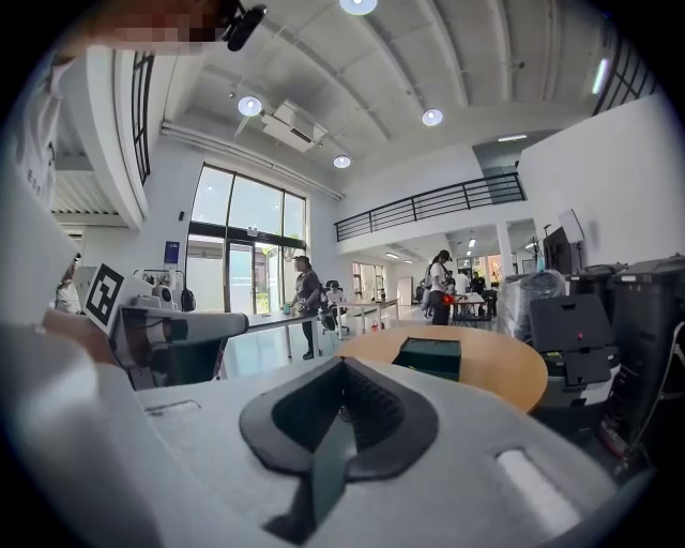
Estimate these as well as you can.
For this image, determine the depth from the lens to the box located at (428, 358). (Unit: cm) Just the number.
54
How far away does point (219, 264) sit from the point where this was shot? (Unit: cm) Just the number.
332
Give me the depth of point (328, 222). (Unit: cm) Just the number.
569
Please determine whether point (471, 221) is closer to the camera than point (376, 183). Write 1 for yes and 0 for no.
1
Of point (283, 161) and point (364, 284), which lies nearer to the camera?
point (283, 161)
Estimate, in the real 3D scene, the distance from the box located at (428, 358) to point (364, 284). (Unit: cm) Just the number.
637
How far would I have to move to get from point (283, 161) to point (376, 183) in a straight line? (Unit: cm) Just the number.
312
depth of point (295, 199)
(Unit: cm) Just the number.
505
